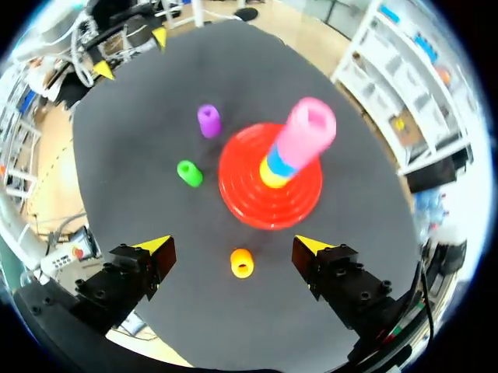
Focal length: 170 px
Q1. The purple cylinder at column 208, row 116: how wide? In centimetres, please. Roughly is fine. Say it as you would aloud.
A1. three centimetres

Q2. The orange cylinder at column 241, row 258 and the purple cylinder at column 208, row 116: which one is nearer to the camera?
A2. the orange cylinder

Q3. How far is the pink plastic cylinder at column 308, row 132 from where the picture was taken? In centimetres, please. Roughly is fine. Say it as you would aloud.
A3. ten centimetres

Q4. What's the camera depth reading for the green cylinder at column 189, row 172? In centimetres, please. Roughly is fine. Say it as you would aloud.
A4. twenty-one centimetres

